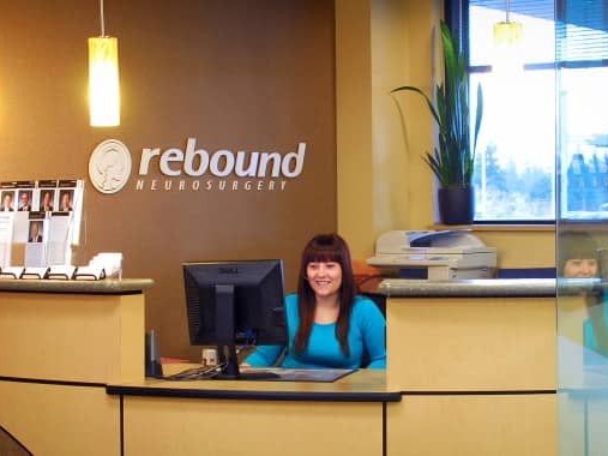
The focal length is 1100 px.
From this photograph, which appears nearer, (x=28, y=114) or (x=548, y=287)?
(x=548, y=287)

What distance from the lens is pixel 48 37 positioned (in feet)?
16.9

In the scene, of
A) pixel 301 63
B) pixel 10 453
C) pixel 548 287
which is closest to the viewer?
pixel 548 287

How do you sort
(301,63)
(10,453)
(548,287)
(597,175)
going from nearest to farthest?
(597,175) < (548,287) < (10,453) < (301,63)

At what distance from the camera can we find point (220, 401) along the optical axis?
3804 mm

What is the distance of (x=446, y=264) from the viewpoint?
5443mm

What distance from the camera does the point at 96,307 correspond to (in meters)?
3.97

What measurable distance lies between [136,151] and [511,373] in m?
2.55

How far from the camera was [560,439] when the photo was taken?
1993mm

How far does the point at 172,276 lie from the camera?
18.3 feet

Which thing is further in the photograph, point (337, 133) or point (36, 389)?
point (337, 133)

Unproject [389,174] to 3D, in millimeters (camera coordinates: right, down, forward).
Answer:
(472, -296, 6102)

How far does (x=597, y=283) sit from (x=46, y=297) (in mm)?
2909

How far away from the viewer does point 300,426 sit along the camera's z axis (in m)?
3.72

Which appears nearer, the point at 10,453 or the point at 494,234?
the point at 10,453

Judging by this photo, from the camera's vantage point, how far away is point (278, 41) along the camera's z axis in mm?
5909

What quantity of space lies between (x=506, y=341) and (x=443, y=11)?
124 inches

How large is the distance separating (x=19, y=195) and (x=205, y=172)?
136cm

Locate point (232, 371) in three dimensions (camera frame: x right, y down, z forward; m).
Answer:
(-0.27, 0.53, 4.04)

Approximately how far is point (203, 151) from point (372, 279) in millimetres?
1096

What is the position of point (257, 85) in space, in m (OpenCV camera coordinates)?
(-0.25, -0.76, 5.83)

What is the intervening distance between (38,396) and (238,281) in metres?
0.88

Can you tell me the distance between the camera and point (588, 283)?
1599mm
